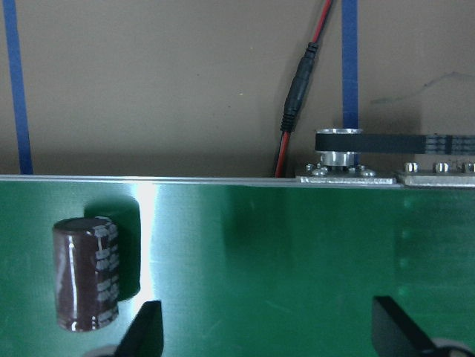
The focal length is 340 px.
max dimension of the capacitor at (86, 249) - 5.9 centimeters.
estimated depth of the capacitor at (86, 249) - 17.4 centimeters.
